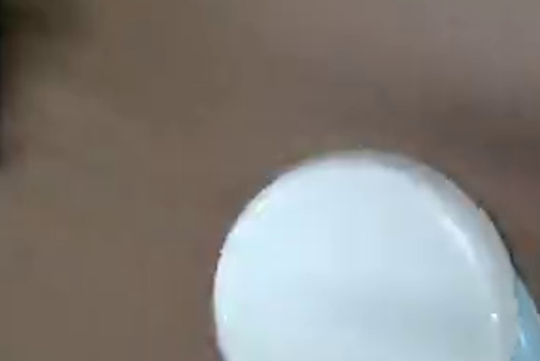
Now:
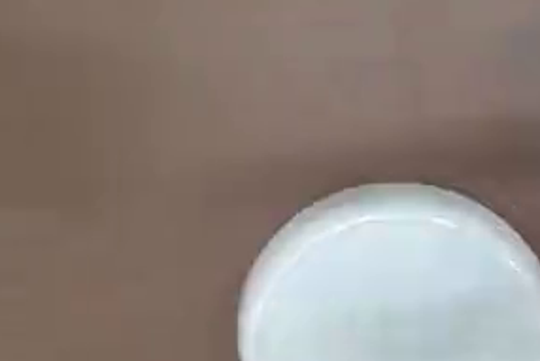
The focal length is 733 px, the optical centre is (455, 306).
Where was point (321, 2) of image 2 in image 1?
[439, 35]
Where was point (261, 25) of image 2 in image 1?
[378, 34]
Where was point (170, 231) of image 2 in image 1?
[231, 180]
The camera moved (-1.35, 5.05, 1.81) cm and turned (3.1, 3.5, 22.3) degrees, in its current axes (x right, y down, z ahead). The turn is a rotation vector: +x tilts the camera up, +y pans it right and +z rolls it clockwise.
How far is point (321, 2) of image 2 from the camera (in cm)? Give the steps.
In image 1: (439, 35)
Lens distortion: small
Corrected for the turn = (439, 35) rotated by (-3.1, -3.5, -22.3) degrees = (303, 111)
Shift in y = 111 − 2 = 109 px
Pixels from centre = 111 − 306 = -195 px
Depth = (focal length × move down − pixels from centre × move ahead) ÷ shift = (733 × 5.05 − (-195) × 1.81) ÷ 109 = (3701.65 − (-352.95)) ÷ 109 = 4054.6 ÷ 109 = 37.2 cm
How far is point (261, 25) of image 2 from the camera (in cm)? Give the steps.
In image 1: (378, 34)
Lens distortion: small
Corrected for the turn = (378, 34) rotated by (-3.1, -3.5, -22.3) degrees = (245, 132)
Shift in y = 132 − 25 = 107 px
Pixels from centre = 132 − 306 = -174 px
Depth = (focal length × move down − pixels from centre × move ahead) ÷ shift = (733 × 5.05 − (-174) × 1.81) ÷ 107 = (3701.65 − (-314.94)) ÷ 107 = 4016.59 ÷ 107 = 37.5 cm
